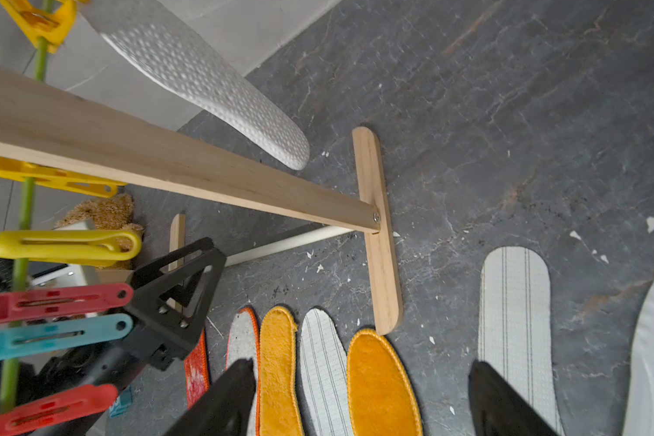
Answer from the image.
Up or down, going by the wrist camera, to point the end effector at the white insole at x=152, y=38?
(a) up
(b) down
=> (a) up
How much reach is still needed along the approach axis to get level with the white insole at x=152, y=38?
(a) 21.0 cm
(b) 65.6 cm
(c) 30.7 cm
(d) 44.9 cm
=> (a) 21.0 cm
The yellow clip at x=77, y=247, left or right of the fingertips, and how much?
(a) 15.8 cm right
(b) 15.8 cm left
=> (b) 15.8 cm left
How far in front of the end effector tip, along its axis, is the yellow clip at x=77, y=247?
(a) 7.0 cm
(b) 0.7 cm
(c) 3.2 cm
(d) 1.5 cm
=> (a) 7.0 cm
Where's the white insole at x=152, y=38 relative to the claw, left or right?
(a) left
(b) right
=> (a) left
